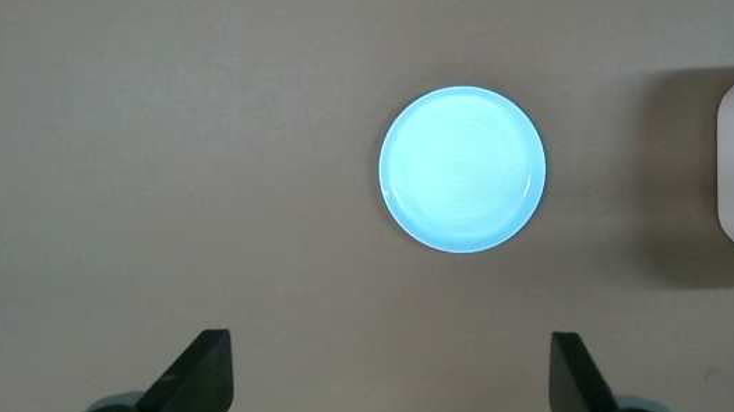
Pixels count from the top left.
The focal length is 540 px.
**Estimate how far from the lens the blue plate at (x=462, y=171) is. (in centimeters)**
61.7 cm

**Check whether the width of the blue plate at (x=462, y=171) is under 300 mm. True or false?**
true

